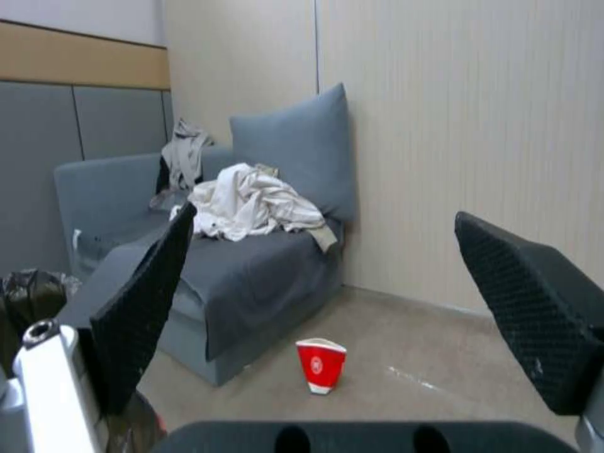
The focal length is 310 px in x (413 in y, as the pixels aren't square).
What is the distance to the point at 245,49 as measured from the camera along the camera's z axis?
165.3 centimetres

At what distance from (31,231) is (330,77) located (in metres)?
1.678

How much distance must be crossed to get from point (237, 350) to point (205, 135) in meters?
1.148

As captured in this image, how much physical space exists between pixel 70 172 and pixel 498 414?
2.015 m

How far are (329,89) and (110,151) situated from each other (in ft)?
4.538

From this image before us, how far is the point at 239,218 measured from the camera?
4.026ft

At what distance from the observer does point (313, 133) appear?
4.218 feet

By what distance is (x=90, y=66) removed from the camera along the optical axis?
1.761 m

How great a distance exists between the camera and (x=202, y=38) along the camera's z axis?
1844mm

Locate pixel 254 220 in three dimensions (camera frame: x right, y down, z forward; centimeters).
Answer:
(-18.8, -2.4, 122.4)

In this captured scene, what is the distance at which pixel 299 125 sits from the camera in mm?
1313

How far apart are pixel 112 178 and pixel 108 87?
1.438ft

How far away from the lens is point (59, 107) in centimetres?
167.3

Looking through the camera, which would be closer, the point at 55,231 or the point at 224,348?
the point at 224,348

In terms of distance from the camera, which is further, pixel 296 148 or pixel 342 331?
pixel 296 148

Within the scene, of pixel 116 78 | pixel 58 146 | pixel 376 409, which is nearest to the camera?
pixel 376 409

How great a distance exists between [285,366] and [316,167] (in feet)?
2.021

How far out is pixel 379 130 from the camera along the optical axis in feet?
4.179

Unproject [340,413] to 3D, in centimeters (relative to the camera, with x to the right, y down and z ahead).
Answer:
(10.4, 37.0, 82.1)

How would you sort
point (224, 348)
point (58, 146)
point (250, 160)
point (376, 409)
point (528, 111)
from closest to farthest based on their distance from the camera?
point (376, 409)
point (224, 348)
point (528, 111)
point (250, 160)
point (58, 146)

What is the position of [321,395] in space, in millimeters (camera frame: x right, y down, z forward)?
(57, 359, 882)

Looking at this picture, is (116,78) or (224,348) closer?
(224,348)

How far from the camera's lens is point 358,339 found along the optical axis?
3.613 feet
